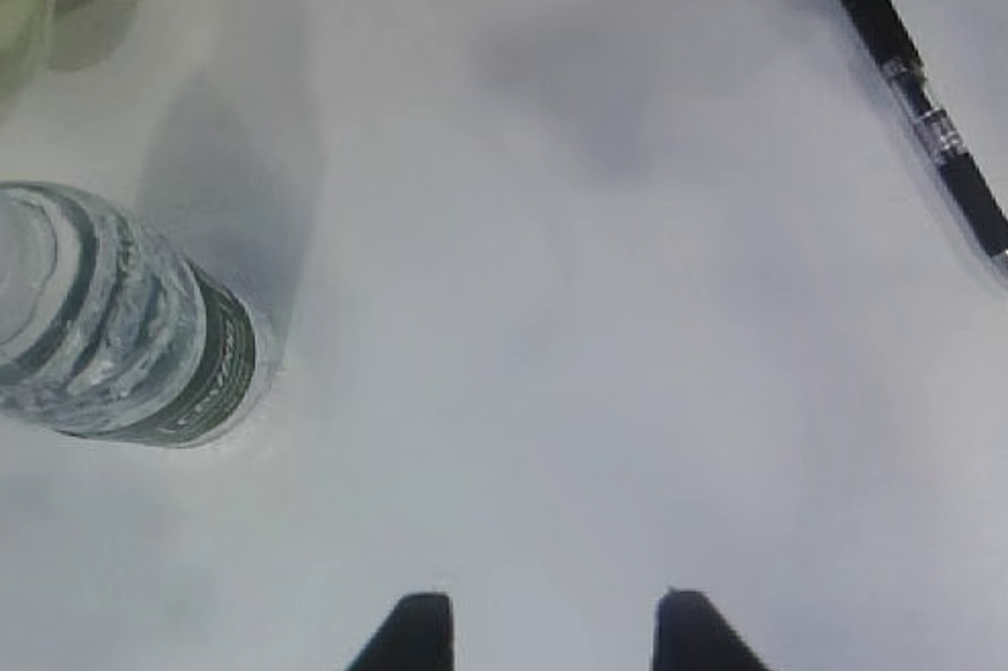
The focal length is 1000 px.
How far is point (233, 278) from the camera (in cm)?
36.9
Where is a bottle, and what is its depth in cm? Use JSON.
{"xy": [54, 302], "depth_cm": 22.6}
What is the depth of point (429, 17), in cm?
37.9
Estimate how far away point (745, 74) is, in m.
0.38
